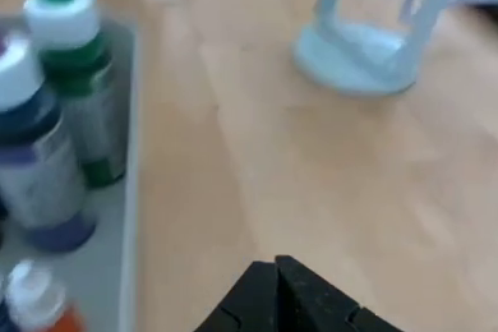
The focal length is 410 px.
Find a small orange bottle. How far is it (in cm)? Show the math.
Pixel: (44, 313)
Endpoints: (22, 330), (65, 293)
Apparent span = √((65 − 22)² + (330 − 293)²) = 57 px
True span ≈ 1.9 cm
Distance from the camera = focal length × true span ÷ apparent span = 410 × 1.9 ÷ 57 = 13.7 cm
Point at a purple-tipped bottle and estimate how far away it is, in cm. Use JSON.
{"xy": [12, 128], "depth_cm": 14.7}
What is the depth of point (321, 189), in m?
0.245
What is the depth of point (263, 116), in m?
0.289
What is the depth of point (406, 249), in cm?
21.8
